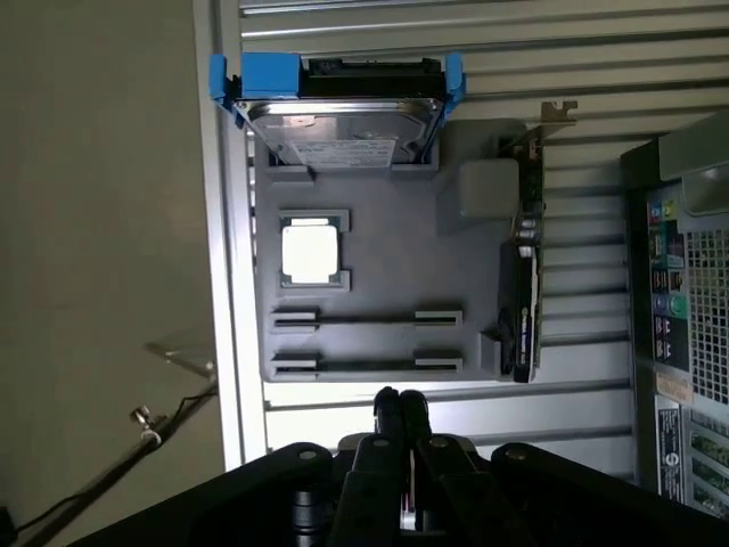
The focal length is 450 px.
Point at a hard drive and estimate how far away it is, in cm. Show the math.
Pixel: (325, 114)
Edge pixels: (230, 111), (449, 112)
Size in pixels = sqrt((449 - 230)**2 + (112 - 111)**2) = 219 px
Physical size ~ 10.9 cm
Depth = focal length * physical size / size in pixels = 450 * 10.9 / 219 = 22.4 cm
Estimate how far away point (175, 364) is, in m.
1.25
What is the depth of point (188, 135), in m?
1.25
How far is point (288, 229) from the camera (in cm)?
34.0
